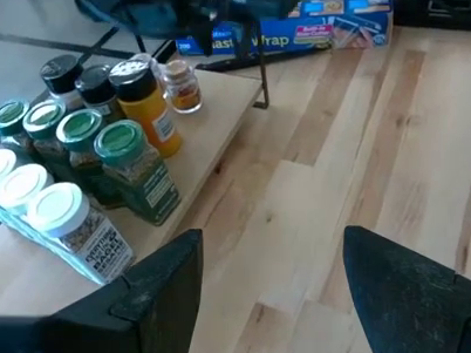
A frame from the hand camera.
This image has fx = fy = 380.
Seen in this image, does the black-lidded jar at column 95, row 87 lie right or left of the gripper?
left
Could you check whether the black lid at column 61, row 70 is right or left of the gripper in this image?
left
